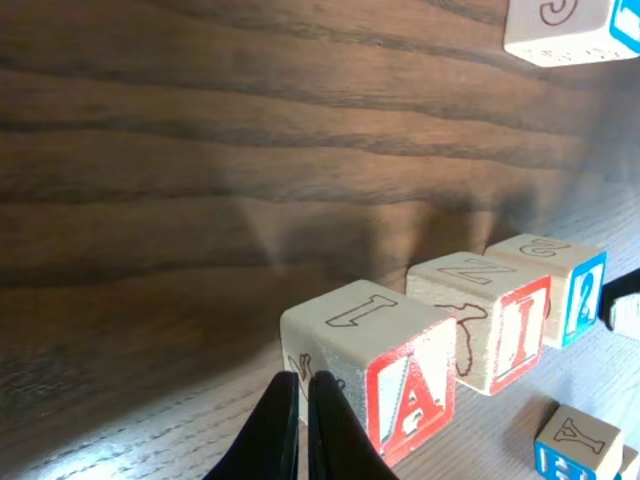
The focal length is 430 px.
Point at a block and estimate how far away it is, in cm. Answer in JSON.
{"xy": [494, 294], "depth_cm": 11.3}
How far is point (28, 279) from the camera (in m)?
0.07
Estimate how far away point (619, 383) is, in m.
0.31
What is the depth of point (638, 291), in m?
0.15
